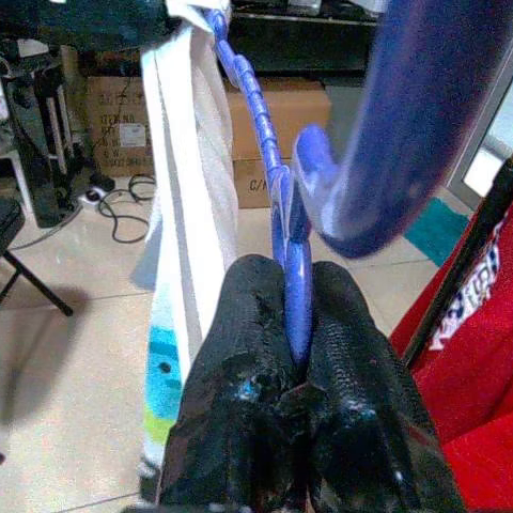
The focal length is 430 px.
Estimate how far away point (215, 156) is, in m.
0.16
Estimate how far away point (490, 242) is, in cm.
52.2
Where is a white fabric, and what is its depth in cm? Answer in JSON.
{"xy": [195, 207], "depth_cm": 14.7}
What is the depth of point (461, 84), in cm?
5.4
